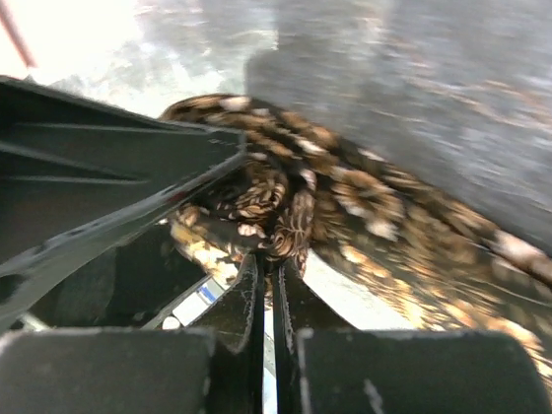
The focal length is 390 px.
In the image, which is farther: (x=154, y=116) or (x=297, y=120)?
(x=154, y=116)

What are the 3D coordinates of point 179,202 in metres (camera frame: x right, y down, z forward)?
(-0.031, -0.001, 0.123)

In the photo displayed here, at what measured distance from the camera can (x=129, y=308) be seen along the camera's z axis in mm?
167

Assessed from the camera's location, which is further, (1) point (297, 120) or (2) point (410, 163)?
(1) point (297, 120)

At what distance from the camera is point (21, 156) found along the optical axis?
0.110 m

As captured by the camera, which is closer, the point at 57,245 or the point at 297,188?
the point at 57,245

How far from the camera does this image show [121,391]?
0.100 feet

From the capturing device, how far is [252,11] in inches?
4.47

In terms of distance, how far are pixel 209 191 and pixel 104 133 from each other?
40mm

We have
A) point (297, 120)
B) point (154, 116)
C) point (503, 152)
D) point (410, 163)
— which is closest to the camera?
point (503, 152)

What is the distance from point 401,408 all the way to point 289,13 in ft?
0.332

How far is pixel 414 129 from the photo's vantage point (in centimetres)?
9.8

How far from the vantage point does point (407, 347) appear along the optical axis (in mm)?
33

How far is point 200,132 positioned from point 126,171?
0.028 metres

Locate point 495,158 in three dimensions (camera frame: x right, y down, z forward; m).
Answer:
(0.050, -0.011, 0.087)

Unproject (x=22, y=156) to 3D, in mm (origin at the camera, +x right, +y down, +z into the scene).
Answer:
(-73, -15, 110)

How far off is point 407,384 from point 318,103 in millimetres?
99

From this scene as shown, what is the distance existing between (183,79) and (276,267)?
0.099 m

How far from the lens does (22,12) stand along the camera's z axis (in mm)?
291

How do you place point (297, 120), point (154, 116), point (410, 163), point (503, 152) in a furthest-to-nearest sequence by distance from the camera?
1. point (154, 116)
2. point (297, 120)
3. point (410, 163)
4. point (503, 152)

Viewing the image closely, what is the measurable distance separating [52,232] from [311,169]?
8.2cm

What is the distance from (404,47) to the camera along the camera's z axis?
86 mm

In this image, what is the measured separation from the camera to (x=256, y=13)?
0.370 ft
